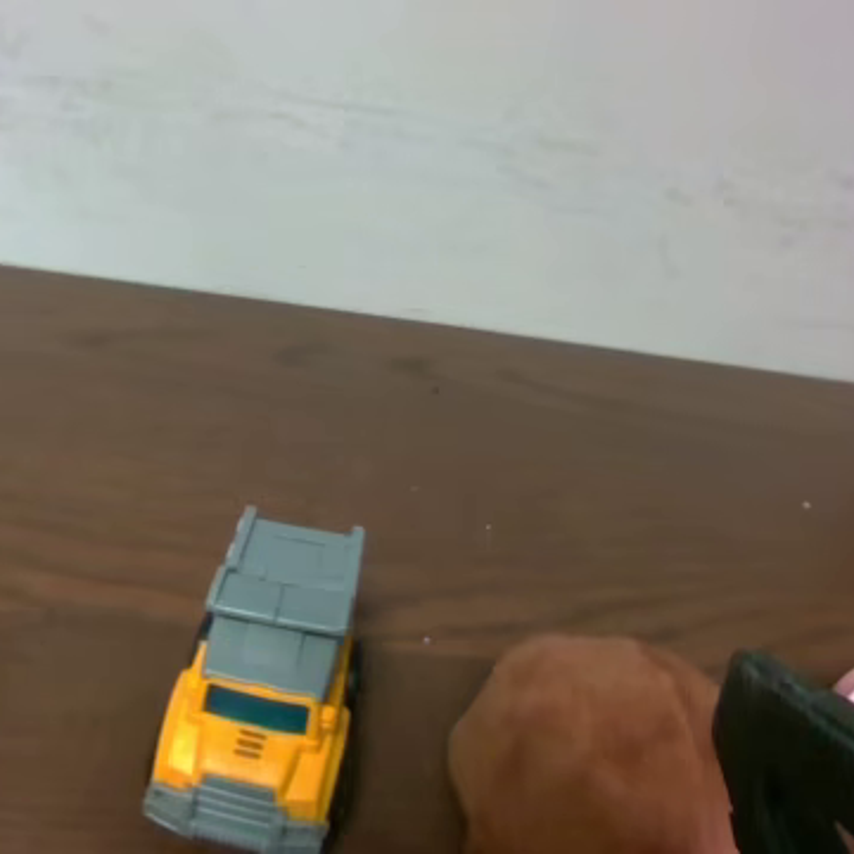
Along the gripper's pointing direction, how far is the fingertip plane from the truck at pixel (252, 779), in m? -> about 0.088 metres
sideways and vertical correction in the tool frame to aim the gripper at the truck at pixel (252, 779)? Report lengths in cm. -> left 2.5 centimetres, down 11.5 centimetres
